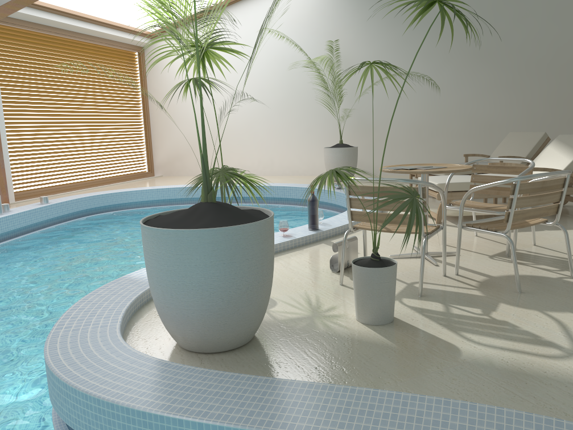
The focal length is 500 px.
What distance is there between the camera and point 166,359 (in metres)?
2.41

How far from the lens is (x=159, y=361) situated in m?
2.21

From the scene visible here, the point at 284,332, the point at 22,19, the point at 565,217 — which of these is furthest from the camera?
the point at 22,19

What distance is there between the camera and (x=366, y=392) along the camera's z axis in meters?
1.89

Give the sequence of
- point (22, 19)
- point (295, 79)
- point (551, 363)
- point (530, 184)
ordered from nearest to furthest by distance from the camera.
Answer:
point (551, 363)
point (530, 184)
point (22, 19)
point (295, 79)

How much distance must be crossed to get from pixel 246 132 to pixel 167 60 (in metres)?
2.53

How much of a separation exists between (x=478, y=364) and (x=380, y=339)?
481 millimetres

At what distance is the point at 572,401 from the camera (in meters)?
1.92

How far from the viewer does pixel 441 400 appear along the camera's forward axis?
182 centimetres

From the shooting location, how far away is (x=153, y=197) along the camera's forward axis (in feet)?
29.4

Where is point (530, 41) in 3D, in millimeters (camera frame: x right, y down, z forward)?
(4428, -3138, 9161)

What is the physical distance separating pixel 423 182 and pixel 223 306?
4.90ft

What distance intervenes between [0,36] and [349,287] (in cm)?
799

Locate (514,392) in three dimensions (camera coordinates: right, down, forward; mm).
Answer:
(905, 704, 2002)

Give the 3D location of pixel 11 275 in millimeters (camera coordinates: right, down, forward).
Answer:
(-2683, 589, 4923)

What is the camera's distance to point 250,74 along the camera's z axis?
36.2ft

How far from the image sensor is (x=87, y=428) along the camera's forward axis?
2.00 m

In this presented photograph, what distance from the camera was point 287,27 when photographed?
10.6 m

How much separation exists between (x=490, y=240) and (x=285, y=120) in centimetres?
704

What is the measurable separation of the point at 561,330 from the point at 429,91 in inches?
316

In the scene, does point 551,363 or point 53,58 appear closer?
point 551,363

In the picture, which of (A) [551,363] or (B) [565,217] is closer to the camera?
(A) [551,363]

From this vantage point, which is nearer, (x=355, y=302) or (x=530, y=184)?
(x=355, y=302)
